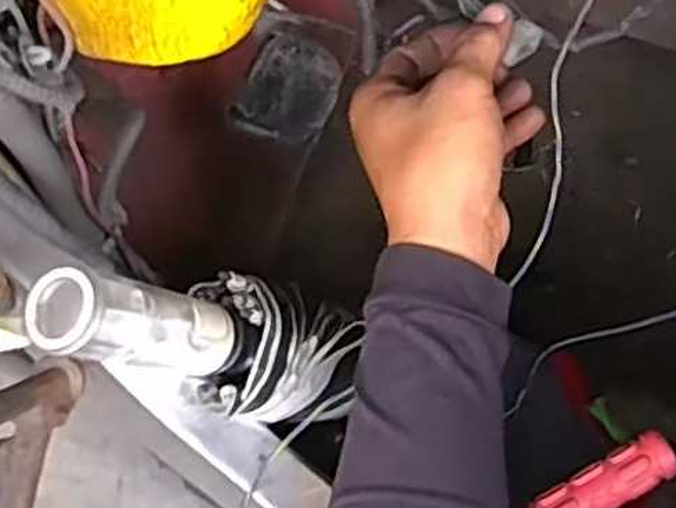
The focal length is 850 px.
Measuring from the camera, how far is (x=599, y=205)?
708 millimetres

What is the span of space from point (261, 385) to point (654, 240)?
431 millimetres

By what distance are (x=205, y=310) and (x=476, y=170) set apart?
0.126 m

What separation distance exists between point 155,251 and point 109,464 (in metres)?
0.169

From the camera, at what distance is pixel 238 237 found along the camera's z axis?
749mm

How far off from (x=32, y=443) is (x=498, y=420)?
0.241m

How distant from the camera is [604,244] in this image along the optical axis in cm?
70.2

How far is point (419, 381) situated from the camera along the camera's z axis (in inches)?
13.17

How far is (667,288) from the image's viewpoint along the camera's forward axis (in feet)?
2.253

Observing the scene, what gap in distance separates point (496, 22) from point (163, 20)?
16.9cm

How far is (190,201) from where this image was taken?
2.437 ft

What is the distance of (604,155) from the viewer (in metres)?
0.728

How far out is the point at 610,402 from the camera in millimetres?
623

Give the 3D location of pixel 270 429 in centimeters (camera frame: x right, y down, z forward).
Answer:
(-3.0, 8.4, 42.4)

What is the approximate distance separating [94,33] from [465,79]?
0.485ft

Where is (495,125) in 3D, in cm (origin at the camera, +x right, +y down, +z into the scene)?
(7.0, -5.7, 36.9)

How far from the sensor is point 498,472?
0.344 metres

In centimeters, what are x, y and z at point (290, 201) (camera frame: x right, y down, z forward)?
(-3.7, -4.6, 75.0)
